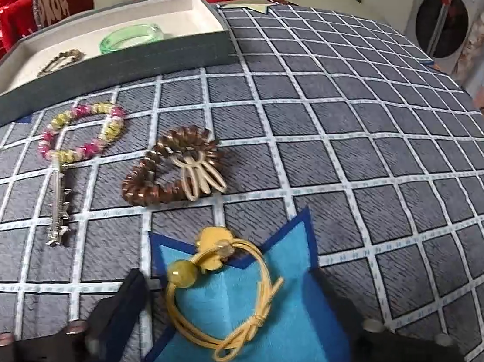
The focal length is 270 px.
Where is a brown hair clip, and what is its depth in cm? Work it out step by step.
Pixel: (190, 146)
Edges: (129, 172), (219, 159)
Span in pixels = √((219 − 129)² + (172 − 159)²) = 91 px
Actual span ≈ 5.2 cm
Distance from the camera = focal length × actual span ÷ span in pixels = 270 × 5.2 ÷ 91 = 15.4 cm
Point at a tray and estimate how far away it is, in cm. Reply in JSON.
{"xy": [197, 35], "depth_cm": 19.3}
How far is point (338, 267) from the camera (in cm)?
12.5
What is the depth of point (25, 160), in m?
0.169
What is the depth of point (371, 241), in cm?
13.1
